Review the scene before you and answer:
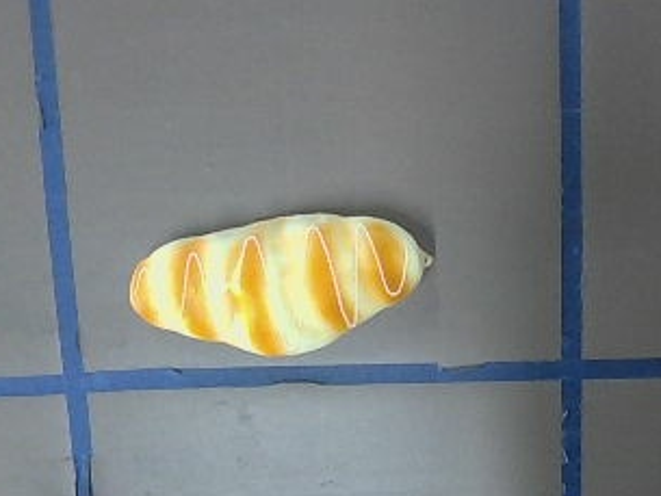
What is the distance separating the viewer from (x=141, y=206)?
0.493 metres

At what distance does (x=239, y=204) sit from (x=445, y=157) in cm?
9.9

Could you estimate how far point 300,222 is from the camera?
1.502ft

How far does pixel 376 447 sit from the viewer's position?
48.9 centimetres

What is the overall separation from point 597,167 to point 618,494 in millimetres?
159

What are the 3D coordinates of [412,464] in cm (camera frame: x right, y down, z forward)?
(4.0, 10.6, 48.7)

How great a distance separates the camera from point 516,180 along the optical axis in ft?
1.536

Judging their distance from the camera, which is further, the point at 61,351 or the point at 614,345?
the point at 61,351

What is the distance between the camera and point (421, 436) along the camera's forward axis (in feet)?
1.592

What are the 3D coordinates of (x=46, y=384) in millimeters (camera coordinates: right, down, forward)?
(-137, 67, 507)

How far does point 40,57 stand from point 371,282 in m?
0.187

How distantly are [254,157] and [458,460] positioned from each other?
0.571 ft

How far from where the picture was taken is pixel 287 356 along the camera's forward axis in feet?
1.604

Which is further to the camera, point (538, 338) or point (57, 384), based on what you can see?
point (57, 384)

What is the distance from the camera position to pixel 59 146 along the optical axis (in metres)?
0.495

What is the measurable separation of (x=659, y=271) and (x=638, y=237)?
0.019 m

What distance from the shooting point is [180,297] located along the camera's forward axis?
18.23 inches

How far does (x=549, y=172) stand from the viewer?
466mm

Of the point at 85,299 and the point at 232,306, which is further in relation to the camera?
the point at 85,299

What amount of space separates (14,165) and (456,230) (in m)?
0.209

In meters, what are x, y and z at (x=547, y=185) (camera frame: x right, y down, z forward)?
(0.100, -0.029, 0.466)
